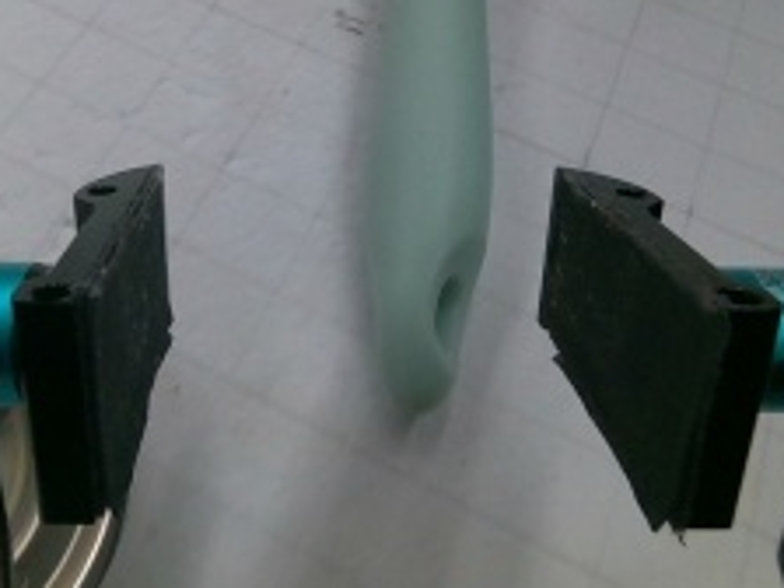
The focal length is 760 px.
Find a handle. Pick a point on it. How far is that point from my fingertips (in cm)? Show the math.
Where the fingertips would meet: at (348, 238), depth ≈ 11.4 cm
Handle: at (428, 145), depth ≈ 14.6 cm
Forward = object depth - fingertip depth = 14.6 - 11.4 = 3.2 cm
Right of the fingertips ≈ 1.8 cm
Down from the fingertips ≈ -1.6 cm
Total distance = sqrt(forward^2 + right^2 + down^2) = sqrt(3.2^2 + 1.8^2 + (-1.6)^2) = 4.0 cm
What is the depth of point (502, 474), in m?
0.138
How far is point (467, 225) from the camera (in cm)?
14.0
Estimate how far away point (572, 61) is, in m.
0.185
